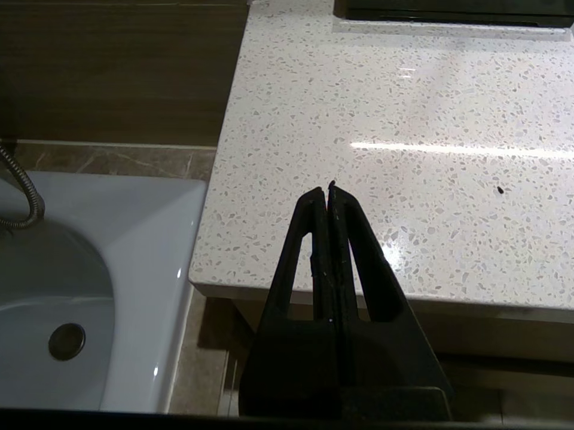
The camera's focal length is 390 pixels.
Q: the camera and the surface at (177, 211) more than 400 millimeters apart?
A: Yes.
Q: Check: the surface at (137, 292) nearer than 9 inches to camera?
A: No.
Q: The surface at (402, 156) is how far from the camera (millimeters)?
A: 309 millimeters.
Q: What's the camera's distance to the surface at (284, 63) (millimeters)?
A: 365 millimeters.
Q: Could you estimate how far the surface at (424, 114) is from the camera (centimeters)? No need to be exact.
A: 33 centimeters.
